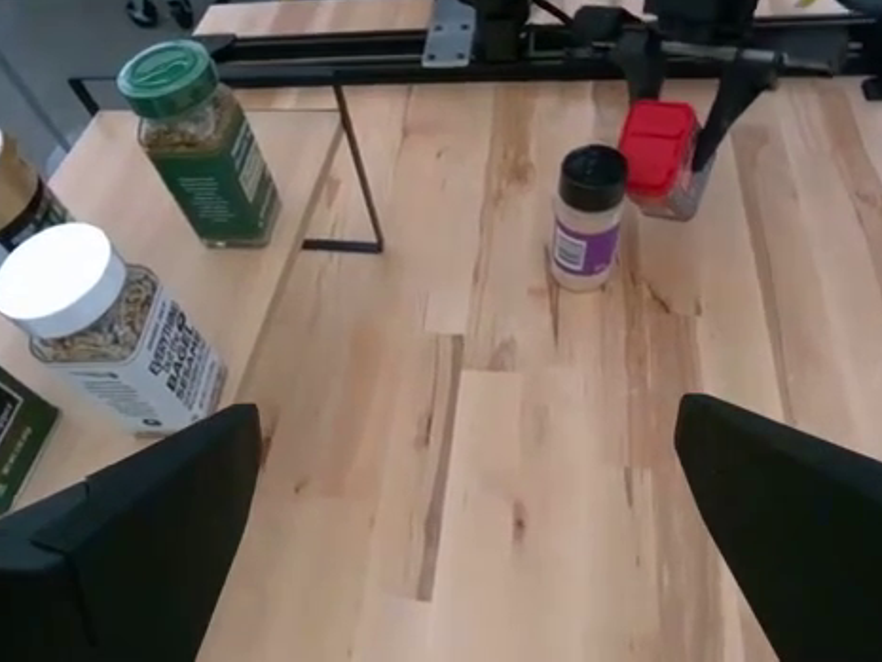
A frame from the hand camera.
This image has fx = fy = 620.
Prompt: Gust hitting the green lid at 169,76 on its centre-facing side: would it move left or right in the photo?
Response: left

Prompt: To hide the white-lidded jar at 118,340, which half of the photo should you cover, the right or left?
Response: left

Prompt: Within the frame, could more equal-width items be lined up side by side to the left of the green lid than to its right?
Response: no

